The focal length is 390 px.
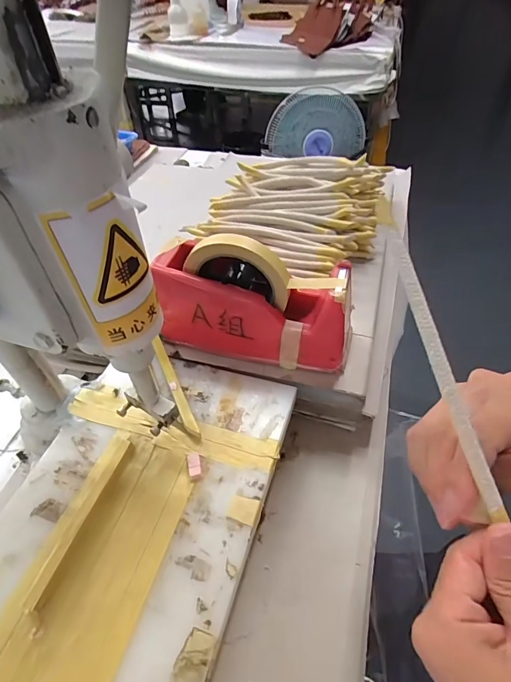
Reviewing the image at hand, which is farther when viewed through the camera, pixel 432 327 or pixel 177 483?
pixel 177 483

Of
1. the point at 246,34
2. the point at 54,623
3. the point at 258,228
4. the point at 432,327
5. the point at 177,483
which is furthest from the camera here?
the point at 246,34

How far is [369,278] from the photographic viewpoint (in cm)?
50.1

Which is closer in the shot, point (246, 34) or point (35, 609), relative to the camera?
point (35, 609)

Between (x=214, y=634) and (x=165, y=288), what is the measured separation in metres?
0.28

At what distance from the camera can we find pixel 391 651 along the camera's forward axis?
1.438 ft

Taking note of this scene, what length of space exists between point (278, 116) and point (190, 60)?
497 mm

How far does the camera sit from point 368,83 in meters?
1.56

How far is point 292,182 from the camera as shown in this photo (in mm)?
541

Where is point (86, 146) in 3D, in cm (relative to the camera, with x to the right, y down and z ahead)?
(-7.1, -8.1, 16.5)

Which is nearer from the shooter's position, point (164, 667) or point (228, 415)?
point (164, 667)

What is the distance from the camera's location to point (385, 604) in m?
0.47

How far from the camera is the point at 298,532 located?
1.178ft

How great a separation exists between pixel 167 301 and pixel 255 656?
1.016 ft

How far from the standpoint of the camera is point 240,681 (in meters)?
0.29

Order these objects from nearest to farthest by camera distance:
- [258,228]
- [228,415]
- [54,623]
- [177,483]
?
[54,623] → [177,483] → [228,415] → [258,228]

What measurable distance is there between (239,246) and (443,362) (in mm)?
192

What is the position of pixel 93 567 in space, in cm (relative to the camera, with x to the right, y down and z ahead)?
(-11.7, 16.4, 28.3)

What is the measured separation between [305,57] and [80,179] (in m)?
1.83

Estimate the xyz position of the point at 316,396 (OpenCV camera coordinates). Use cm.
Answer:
(6.2, 5.7, 40.1)

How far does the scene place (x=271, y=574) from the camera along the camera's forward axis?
0.34 metres

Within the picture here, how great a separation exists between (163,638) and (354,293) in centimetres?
38.5

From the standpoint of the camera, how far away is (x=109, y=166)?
0.18 metres
